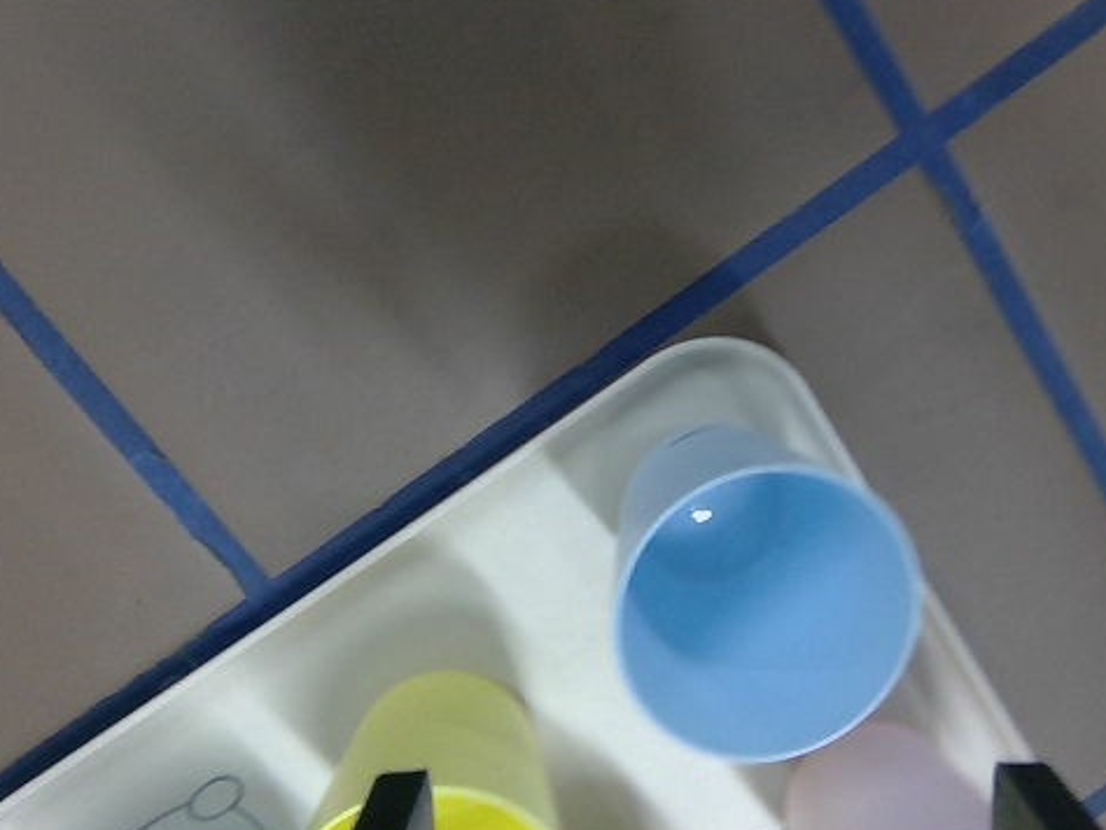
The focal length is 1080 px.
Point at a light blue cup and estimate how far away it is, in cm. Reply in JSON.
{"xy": [771, 586], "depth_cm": 32.0}
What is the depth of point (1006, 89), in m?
0.324
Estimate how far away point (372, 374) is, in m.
0.320
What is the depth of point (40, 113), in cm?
29.1
